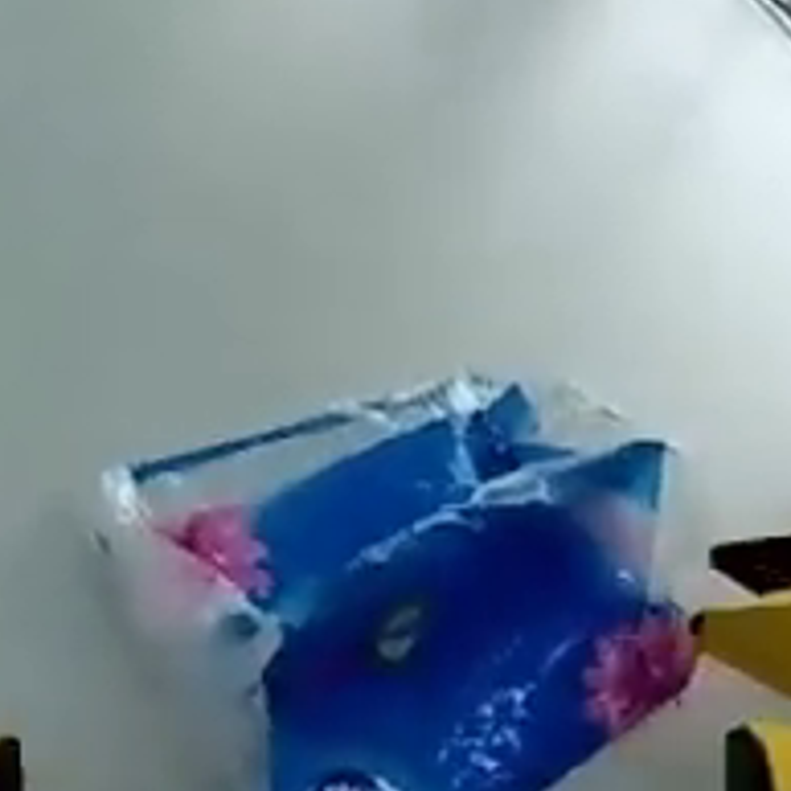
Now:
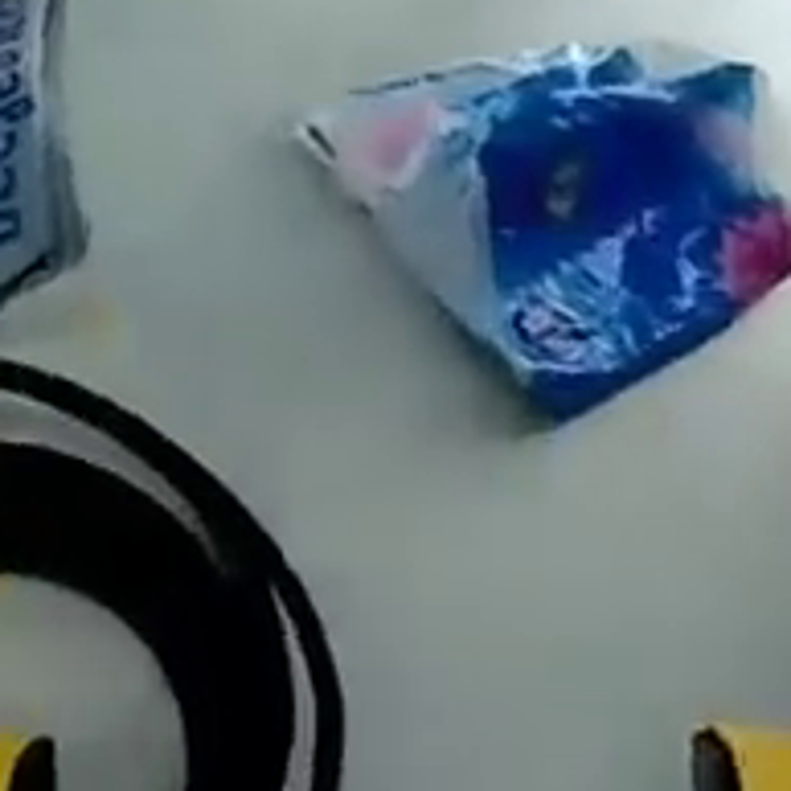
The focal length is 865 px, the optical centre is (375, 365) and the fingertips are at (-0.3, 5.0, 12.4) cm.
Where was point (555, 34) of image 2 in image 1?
[444, 343]
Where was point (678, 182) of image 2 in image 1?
[554, 597]
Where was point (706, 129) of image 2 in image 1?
[600, 522]
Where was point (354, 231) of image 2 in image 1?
[140, 673]
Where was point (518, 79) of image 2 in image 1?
[379, 442]
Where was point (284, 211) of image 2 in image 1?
[64, 633]
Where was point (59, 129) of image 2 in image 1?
out of view
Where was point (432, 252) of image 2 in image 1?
[218, 724]
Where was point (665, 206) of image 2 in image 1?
[534, 628]
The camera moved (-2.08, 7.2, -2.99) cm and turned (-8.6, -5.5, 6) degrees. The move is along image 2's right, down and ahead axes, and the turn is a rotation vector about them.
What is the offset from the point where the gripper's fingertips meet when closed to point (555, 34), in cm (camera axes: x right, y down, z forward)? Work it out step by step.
In image 1: (444, 343)
Lens distortion: too large to triangulate
Depth ≈ 29.4 cm
Right of the camera ≈ 6.5 cm
Down from the camera ≈ -12.0 cm
From the fingertips = (right, down, depth) - fingertips = (6.5, -12.0, 29.4) - (-0.3, 5.0, 12.4) = (6.8, -17.0, 17.0) cm
If I closed now, would that point be between the fingertips? no
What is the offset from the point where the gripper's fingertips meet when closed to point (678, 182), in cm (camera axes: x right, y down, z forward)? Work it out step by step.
In image 1: (554, 597)
Lens distortion: large, but it has little effect on this depth
Corrected for the turn = (554, 597) rotated by (8.6, 5.5, -6) degrees = (653, 442)
Shift in y = 442 - 182 = 260 px
Pixels from centre = 442 - 365 = 77 px
Depth = (focal length * move down - pixels from centre * move ahead) / shift = (865 * 7.2 - 77 * (-2.99)) / 260 = (6228 - (-230.23)) / 260 = 6458.23 / 260 = 24.8 cm
Right of the camera ≈ 9.2 cm
Down from the camera ≈ -5.6 cm
From the fingertips = (right, down, depth) - fingertips = (9.2, -5.6, 24.8) - (-0.3, 5.0, 12.4) = (9.5, -10.6, 12.4) cm
If I closed now, would that point be between the fingertips? no
